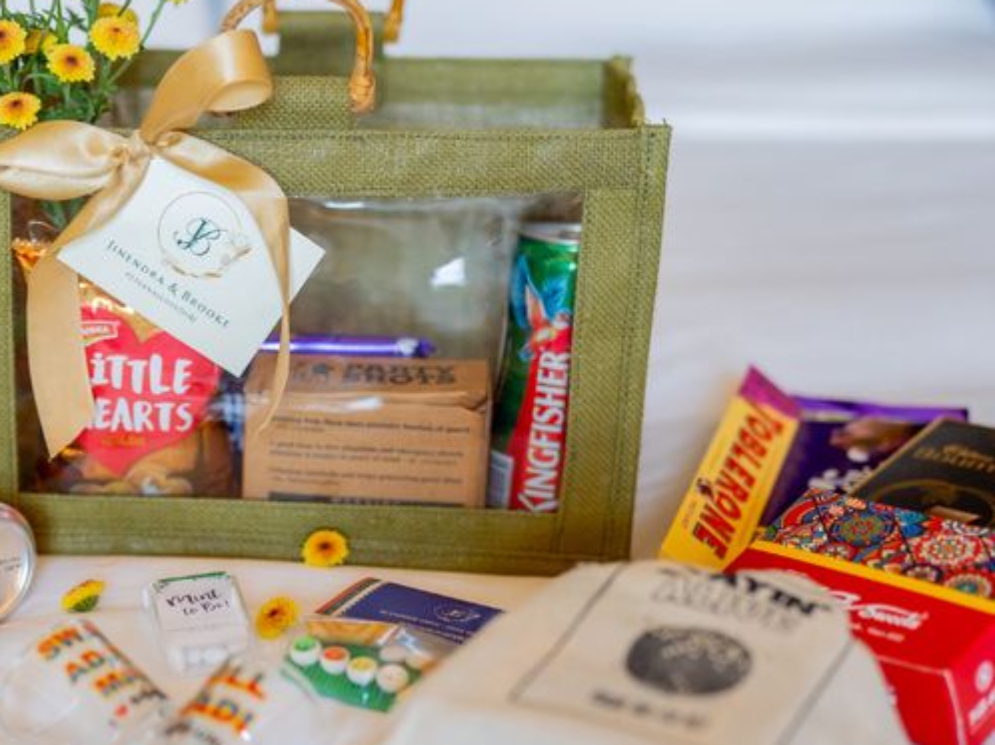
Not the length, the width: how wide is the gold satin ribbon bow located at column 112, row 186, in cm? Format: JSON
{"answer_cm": 15.0}
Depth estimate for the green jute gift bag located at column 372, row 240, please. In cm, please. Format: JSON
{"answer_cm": 115.0}
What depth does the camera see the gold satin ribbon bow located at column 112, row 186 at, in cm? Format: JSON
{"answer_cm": 106.4}
